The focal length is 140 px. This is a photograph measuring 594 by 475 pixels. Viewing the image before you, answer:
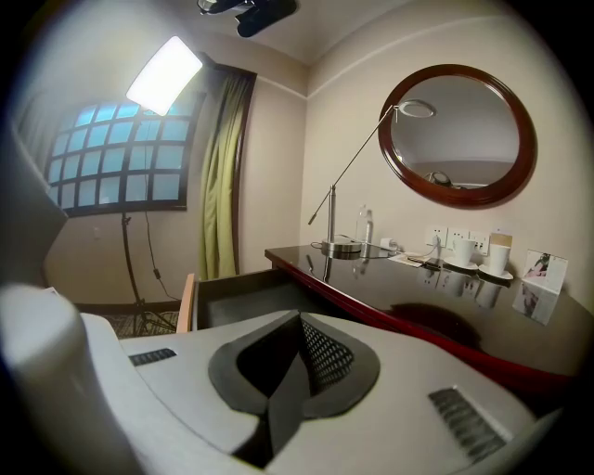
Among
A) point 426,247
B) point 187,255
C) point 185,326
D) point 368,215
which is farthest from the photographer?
point 187,255

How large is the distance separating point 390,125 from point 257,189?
39.64 inches

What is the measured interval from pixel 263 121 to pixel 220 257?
1.205m

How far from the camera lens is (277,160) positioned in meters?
1.109

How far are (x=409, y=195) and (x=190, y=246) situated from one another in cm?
157.2

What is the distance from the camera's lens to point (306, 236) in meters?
1.256

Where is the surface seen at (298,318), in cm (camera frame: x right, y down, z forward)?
(0.1, 6.1, 10.3)

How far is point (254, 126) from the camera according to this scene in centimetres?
95.1

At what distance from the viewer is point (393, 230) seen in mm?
644

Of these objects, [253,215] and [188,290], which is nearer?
[188,290]

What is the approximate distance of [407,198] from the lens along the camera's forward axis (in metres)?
0.570

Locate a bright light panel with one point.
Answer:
[164,73]

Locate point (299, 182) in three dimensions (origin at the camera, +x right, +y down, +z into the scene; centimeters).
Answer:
(2.4, -56.3, 125.0)

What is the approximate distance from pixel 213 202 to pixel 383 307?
1191 mm

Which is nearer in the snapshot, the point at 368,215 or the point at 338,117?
the point at 368,215

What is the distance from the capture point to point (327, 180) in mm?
1016

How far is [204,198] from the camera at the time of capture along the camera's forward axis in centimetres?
97.0

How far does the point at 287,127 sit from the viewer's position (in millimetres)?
1093
